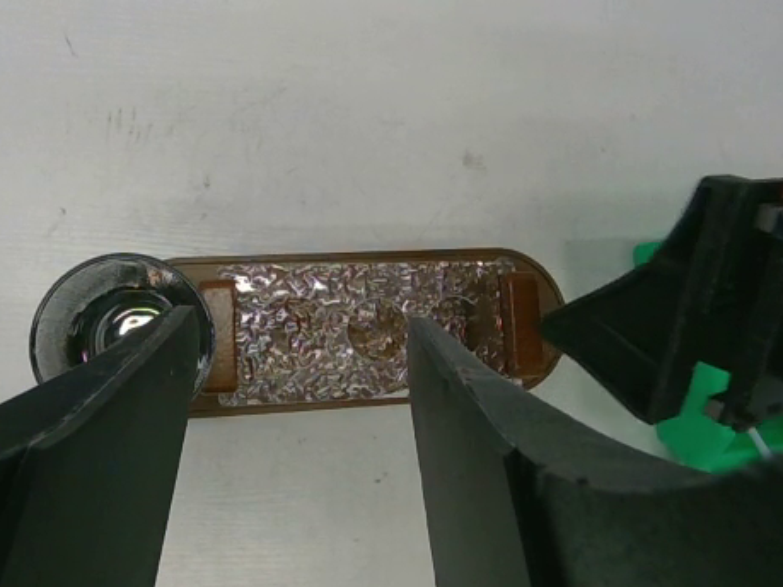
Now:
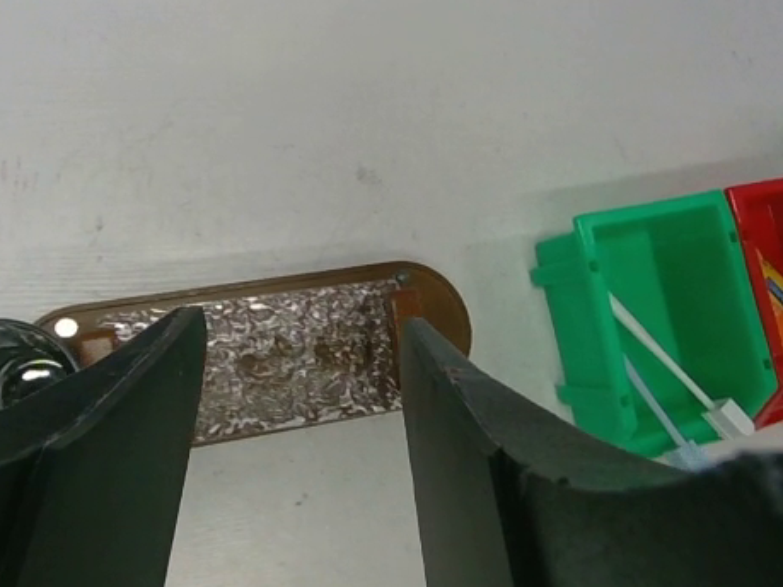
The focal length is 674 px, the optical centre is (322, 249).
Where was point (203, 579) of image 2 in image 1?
[278, 545]
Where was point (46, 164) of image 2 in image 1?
[160, 118]
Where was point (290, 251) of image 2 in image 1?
[391, 228]
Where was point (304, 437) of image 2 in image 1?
[390, 415]
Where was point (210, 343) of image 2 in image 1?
[325, 304]
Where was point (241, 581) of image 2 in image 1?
[315, 551]
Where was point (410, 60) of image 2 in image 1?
[523, 51]
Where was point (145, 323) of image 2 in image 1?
[263, 278]
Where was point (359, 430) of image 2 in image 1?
hidden
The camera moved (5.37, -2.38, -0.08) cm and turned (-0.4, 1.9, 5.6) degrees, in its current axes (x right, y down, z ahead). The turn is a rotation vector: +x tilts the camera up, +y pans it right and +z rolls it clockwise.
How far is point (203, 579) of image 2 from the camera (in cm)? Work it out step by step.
Same point in image 1: (278, 545)
Lens distortion: small
Without the rotation = (278, 545) rotated by (0.4, -1.9, -5.6) degrees = (285, 544)
Disparity in x = 285 - 203 = 82 px
Pixels from centre = 285 - 322 = -37 px
Depth = (focal length × move right - pixels from centre × move ahead) / disparity = (674 × 5.37 - (-37) × (-0.08)) / 82 = (3619.38 - 2.96) / 82 = 3616.42 / 82 = 44.1 cm
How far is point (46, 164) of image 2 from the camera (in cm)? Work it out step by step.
Same point in image 1: (160, 118)
Lens distortion: small
Without the rotation = (160, 118) rotated by (0.4, -1.9, -5.6) degrees = (124, 130)
Disparity in x = 124 - 46 = 78 px
Pixels from centre = 124 - 322 = -198 px
Depth = (focal length × move right - pixels from centre × move ahead) / disparity = (674 × 5.37 - (-198) × (-0.08)) / 78 = (3619.38 - 15.84) / 78 = 3603.54 / 78 = 46.2 cm
